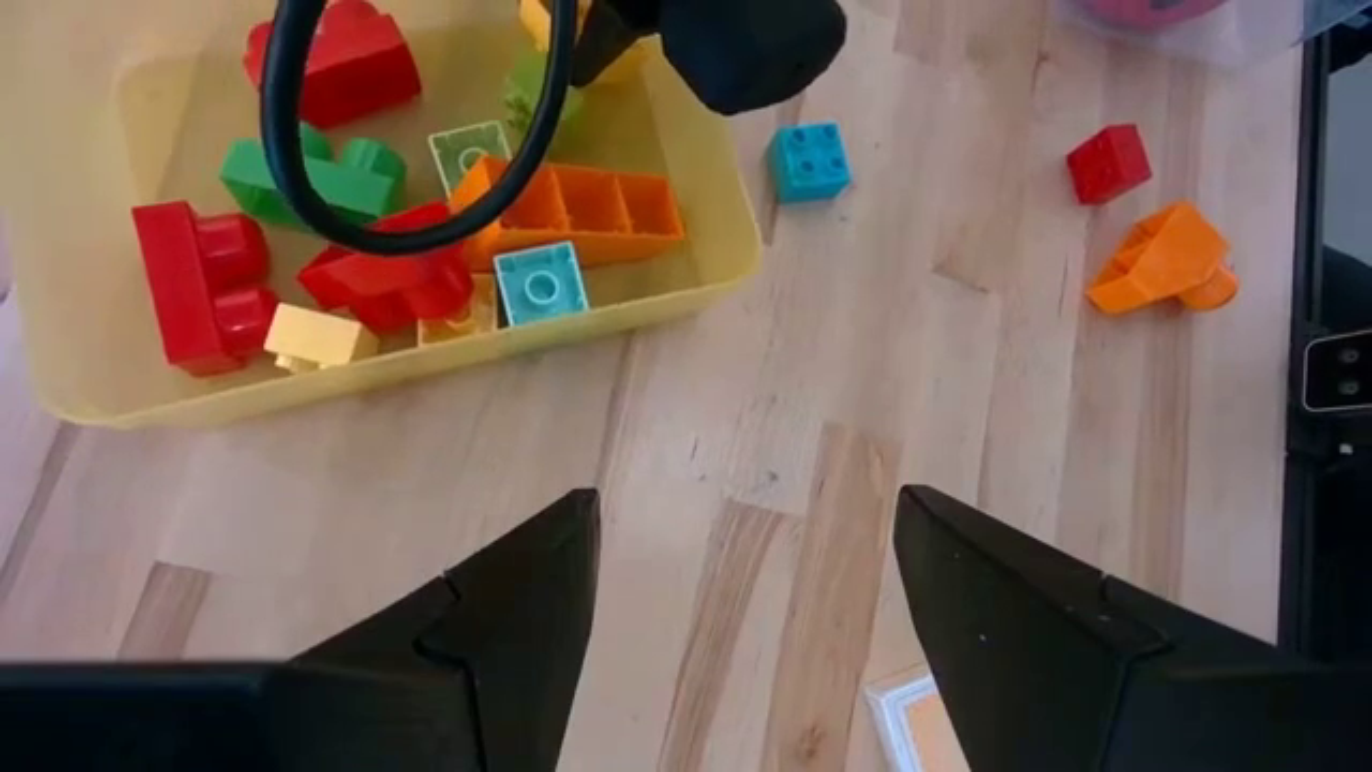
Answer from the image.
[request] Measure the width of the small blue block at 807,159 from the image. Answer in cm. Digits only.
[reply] 3.7
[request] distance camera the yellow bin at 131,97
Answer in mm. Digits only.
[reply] 305
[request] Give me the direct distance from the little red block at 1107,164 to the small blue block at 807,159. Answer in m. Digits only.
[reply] 0.173
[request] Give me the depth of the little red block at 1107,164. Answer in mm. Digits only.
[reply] 374
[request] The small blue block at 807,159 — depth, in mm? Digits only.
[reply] 341
